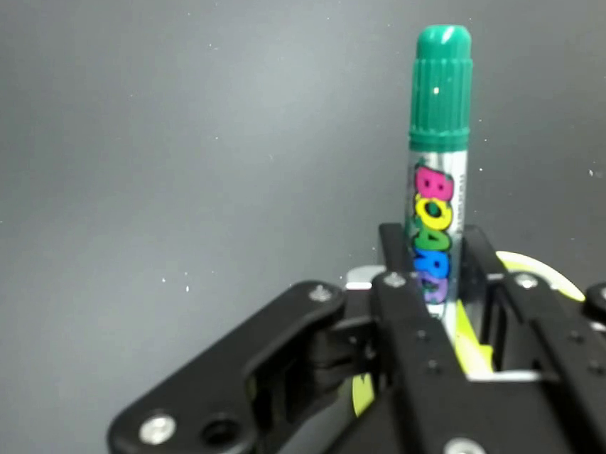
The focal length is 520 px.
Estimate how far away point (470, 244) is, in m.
0.15
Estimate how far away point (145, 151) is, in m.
0.31
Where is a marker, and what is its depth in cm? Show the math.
Location: (440, 155)
Edges: (408, 180), (466, 184)
Apparent span = √((466 − 408)² + (184 − 180)²) = 58 px
Actual span ≈ 1.7 cm
Depth = focal length × actual span / apparent span = 520 × 1.7 / 58 = 15.2 cm
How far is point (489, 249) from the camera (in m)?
0.15
